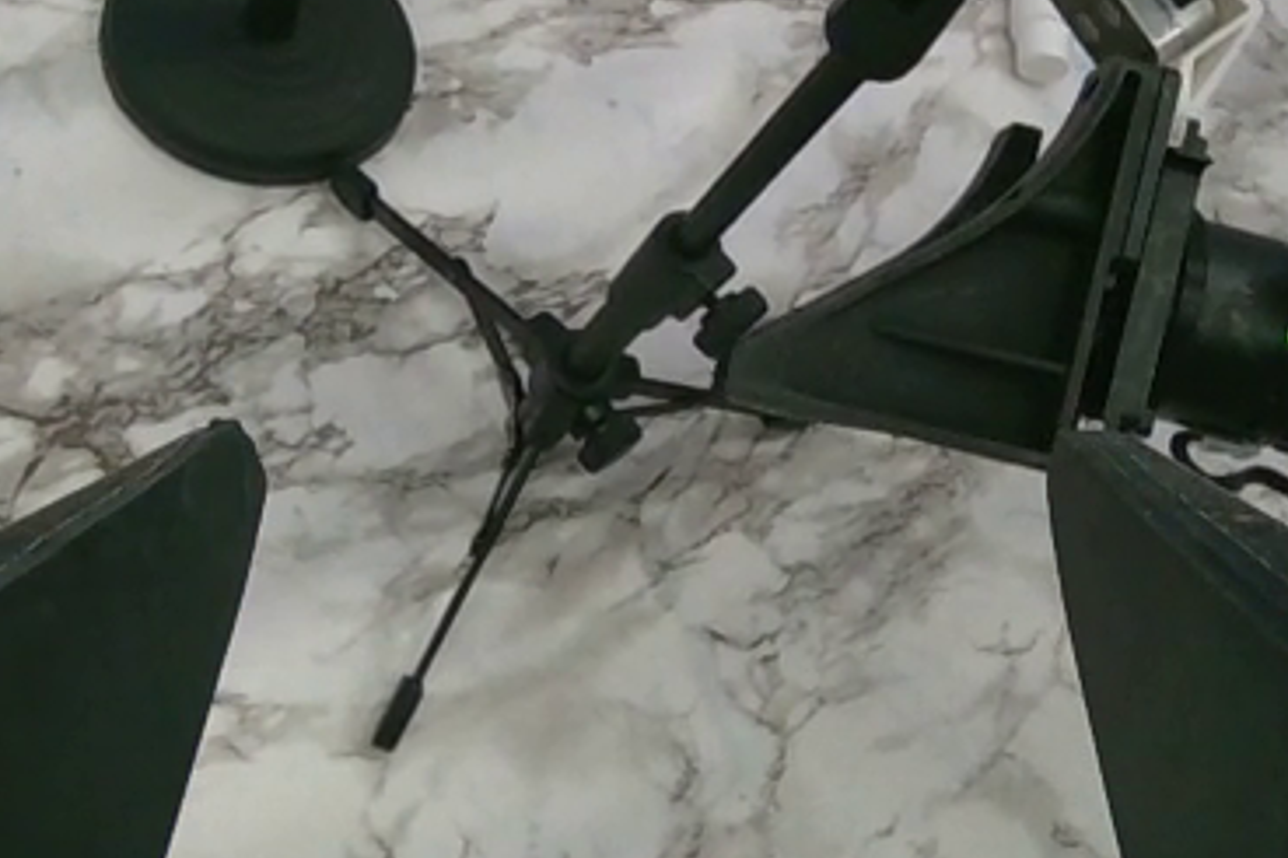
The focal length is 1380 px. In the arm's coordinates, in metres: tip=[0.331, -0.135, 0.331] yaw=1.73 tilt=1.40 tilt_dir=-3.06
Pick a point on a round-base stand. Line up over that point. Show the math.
Round-base stand: at (271, 113)
Where the gripper would land: (270, 842)
Error right in the image ≈ -0.038 m
Error up in the image ≈ 0.234 m
Image right, in the arm's axes = (cos(yaw), sin(yaw)) = (cos(1.73), sin(1.73)) = (-0.159, 0.987)
Image up, in the arm's axes = (-sin(yaw), cos(yaw)) = (-0.987, -0.159)
Move = error right * image right + error up * image up = -0.038 * (-0.159, 0.987) + 0.234 * (-0.987, -0.159) = (-0.225, -0.075) m
Target = tip + move = (0.331, -0.135) + (-0.225, -0.075) = (0.106, -0.210) m
Distance to move = sqrt((-0.225)^2 + (-0.075)^2) = 0.237 m
Lined up to begin with (within 0.02 m)? 0.237 >= 0.02, so no
